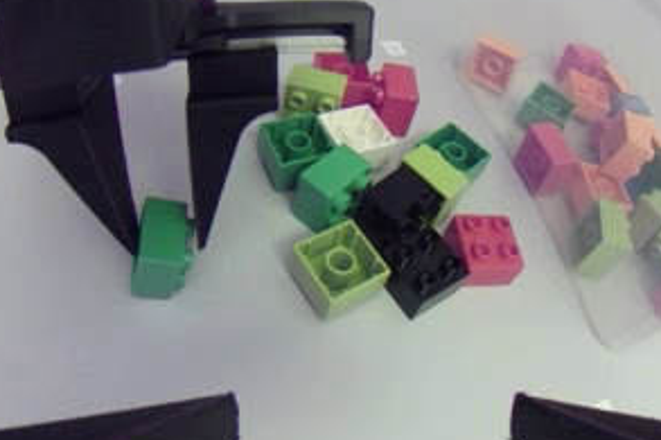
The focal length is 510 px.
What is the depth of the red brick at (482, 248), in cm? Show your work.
Actual size: about 3.5 cm
Edge pixels: (482, 215), (482, 285)
Apparent size = 285 - 215 = 70 px
Distance from the camera = focal length * actual size / apparent size = 510 * 3.5 / 70 = 25.5 cm
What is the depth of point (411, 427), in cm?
21.5
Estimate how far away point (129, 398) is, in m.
0.190
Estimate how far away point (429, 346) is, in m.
0.237
